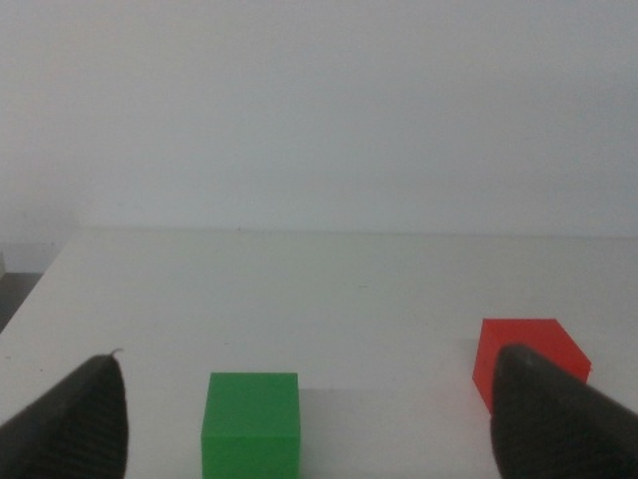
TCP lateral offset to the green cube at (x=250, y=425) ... Left 24 mm.
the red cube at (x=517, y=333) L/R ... Right.
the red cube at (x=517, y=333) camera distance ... 390 mm.
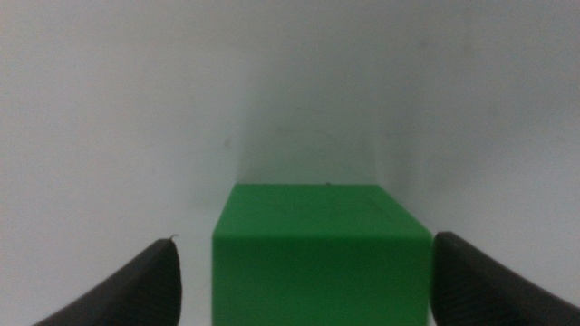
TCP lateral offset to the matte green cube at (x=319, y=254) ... Right 2 mm.
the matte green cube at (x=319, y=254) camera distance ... 96 mm.
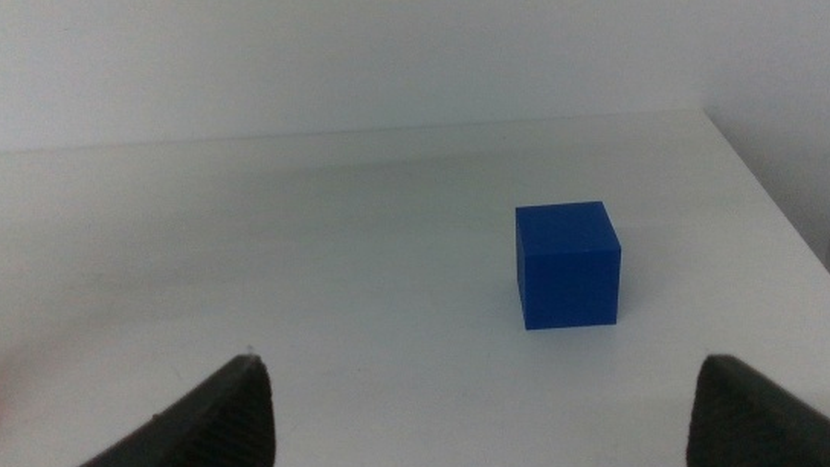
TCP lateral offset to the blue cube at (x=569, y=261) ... Right 59 mm.
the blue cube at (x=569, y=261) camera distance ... 358 mm.
